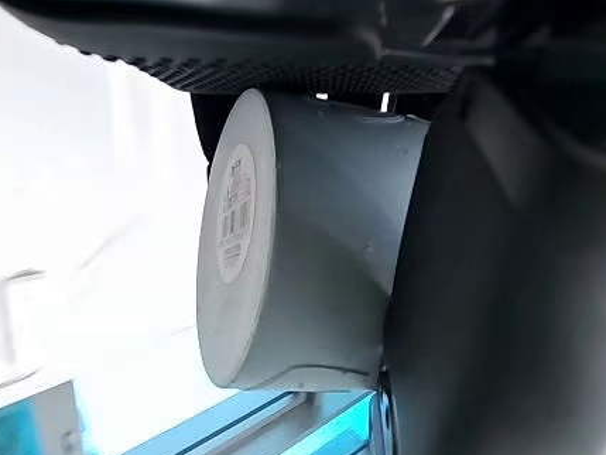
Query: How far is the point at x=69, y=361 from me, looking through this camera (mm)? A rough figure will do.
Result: 1003
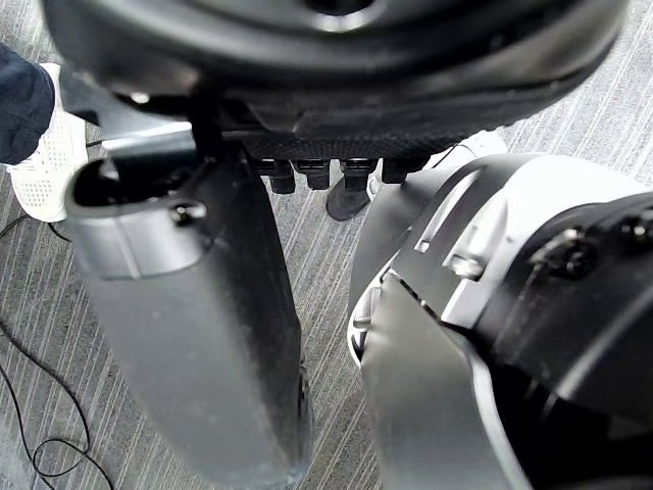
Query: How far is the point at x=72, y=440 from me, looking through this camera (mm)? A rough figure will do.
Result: 715
